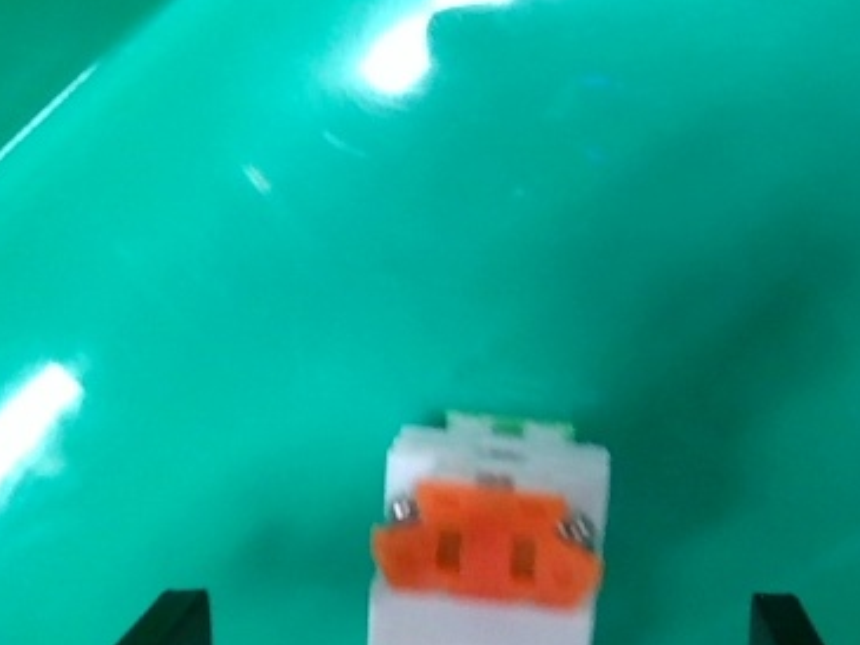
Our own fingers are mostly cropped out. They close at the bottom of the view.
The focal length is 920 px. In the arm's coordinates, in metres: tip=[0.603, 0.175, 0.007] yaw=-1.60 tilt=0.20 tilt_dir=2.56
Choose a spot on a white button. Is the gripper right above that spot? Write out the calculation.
White button: at (484, 577)
Spot straight below the gripper: (484, 614)
Gap right in the picture ≈ 0.004 m
Gap up in the picture ≈ 0.020 m
Picture right, in the arm's axes = (cos(yaw), sin(yaw)) = (cos(-1.60), sin(-1.60)) = (-0.029, -1.000)
Picture up, in the arm's axes = (-sin(yaw), cos(yaw)) = (1.000, -0.029)
Move = gap right * picture right + gap up * picture up = 0.004 * (-0.029, -1.000) + 0.020 * (1.000, -0.029) = (0.020, -0.005) m
New position = tip + move = (0.603, 0.175) + (0.020, -0.005) = (0.623, 0.170) m
Distance to move = sqrt(0.020^2 + (-0.005)^2) = 0.021 m
Lined up (within 0.02 m)? 0.021 >= 0.02, so no
